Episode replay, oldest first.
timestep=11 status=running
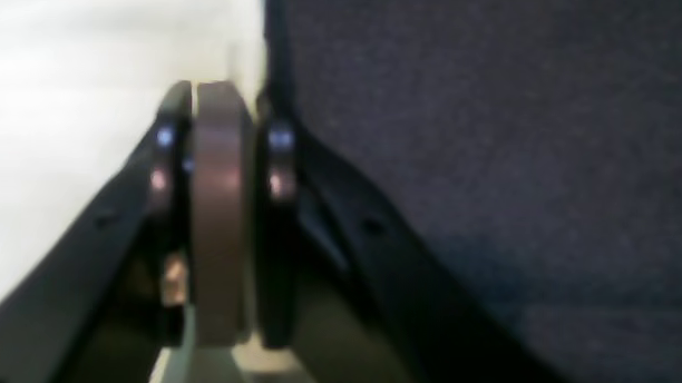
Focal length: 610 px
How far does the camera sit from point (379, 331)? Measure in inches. About 2.7 inches from the camera.
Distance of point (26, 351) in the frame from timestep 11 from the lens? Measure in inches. It's roughly 2.3 inches from the lens.
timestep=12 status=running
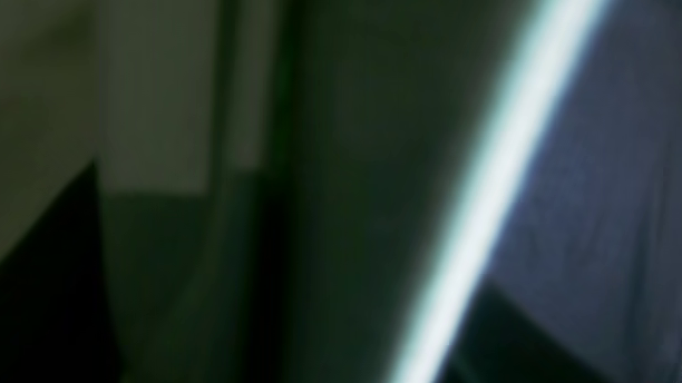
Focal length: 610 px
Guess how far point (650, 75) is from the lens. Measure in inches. 14.4 inches from the camera.
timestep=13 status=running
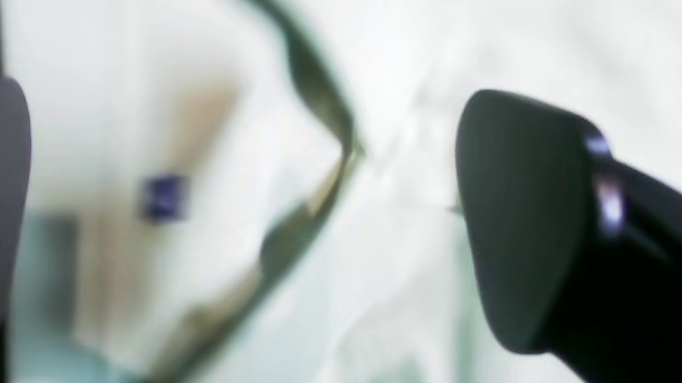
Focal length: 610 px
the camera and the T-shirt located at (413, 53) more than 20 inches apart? no
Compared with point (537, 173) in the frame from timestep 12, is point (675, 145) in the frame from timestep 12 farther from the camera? yes
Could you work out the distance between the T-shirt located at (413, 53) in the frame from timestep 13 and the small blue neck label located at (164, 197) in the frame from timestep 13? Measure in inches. The distance is about 4.0 inches.
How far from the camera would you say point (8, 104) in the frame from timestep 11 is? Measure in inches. 5.1 inches from the camera.
